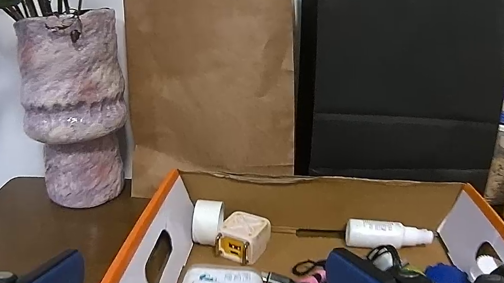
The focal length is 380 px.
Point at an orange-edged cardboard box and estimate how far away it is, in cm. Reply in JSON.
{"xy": [132, 251], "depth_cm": 27.4}
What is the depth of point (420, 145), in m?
0.396
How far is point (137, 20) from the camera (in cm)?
44.5
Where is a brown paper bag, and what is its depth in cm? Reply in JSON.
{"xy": [208, 84], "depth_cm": 44.0}
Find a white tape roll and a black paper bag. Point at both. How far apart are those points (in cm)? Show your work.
White tape roll: at (207, 218), depth: about 37.3 cm
Black paper bag: at (407, 63), depth: about 36.6 cm
Gap across the image: about 27.4 cm
Depth gap = 37.3 - 36.6 = 0.7 cm
Distance = sqrt(gap across the image^2 + depth gap^2) = sqrt(27.4^2 + 0.7^2) = 27.4 cm
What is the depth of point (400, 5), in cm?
34.6
